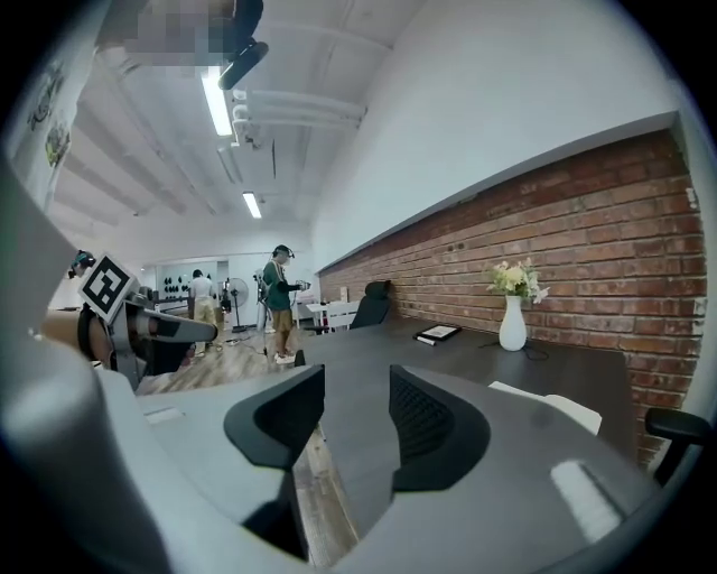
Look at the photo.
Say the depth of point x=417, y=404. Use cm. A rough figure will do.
It's about 7 centimetres away.
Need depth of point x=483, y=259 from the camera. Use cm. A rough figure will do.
It's 71 centimetres away.
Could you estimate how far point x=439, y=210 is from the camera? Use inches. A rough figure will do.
Looks like 36 inches.
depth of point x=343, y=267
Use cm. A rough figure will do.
Approximately 270 centimetres.
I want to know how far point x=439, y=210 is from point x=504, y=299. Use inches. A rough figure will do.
Best guess: 25 inches.
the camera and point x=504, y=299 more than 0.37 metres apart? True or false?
true
